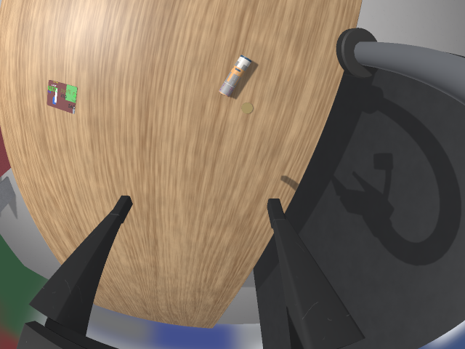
fingertips to the coin:
20.7 cm
pixel x=132, y=4 distance along gripper axis:
19.9 cm
TCP to pixel x=40, y=136 along tool axis:
18.7 cm
range to the battery:
25.4 cm
gripper approach offset of the card:
19.1 cm
tool tip to pixel x=98, y=55:
30.5 cm
